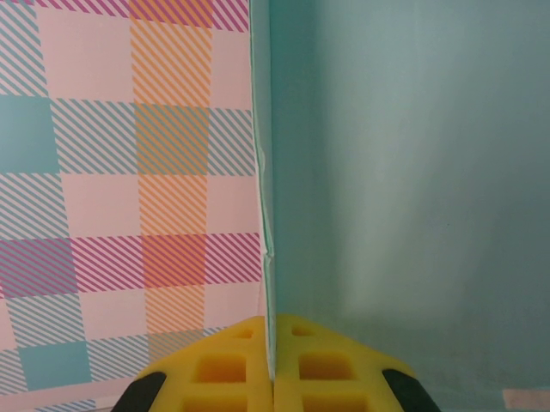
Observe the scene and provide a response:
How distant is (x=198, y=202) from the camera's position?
0.458 m

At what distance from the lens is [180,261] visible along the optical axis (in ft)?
1.598

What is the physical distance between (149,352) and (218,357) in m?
0.544

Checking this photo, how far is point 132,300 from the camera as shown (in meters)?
0.494

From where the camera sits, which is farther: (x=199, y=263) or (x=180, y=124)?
(x=199, y=263)

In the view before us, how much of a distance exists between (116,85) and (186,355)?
38.5cm

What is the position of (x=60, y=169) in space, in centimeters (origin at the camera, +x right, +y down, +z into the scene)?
(-24.9, -4.5, 39.8)

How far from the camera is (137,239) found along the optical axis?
1.500ft

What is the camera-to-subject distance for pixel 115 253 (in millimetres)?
458

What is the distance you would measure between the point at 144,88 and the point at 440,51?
0.349m

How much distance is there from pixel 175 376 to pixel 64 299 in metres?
0.496

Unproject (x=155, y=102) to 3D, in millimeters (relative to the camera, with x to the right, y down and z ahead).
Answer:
(-134, -123, 395)

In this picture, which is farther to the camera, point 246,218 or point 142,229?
point 246,218

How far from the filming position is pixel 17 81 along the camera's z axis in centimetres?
35.3

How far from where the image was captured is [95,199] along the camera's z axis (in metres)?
0.422

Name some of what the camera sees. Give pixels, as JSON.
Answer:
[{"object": "wall", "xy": [404, 172]}]

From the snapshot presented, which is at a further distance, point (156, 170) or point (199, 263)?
point (199, 263)

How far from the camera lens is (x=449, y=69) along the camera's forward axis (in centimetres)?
11.5
